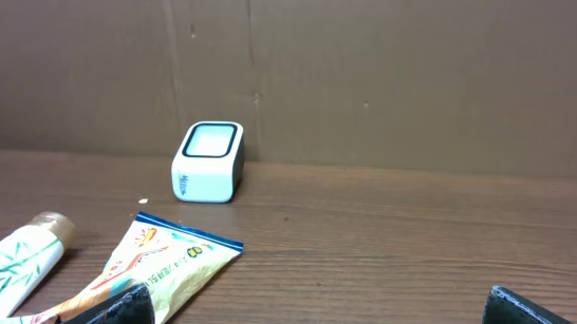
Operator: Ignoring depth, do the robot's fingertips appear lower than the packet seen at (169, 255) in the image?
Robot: yes
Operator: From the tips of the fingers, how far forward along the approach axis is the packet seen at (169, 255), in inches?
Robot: 7 in
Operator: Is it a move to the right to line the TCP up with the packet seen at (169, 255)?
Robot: no
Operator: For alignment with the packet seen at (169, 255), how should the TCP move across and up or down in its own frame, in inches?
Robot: left: 5 in and down: 5 in
